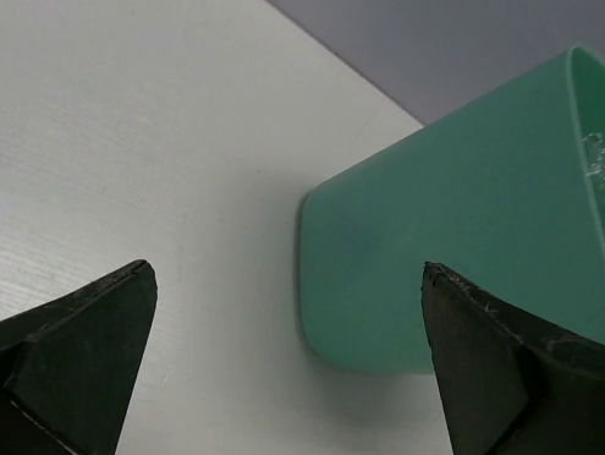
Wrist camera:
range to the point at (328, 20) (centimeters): 52
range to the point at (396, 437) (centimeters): 47
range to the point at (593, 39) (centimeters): 49
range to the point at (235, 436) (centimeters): 36
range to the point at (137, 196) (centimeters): 36
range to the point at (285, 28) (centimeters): 52
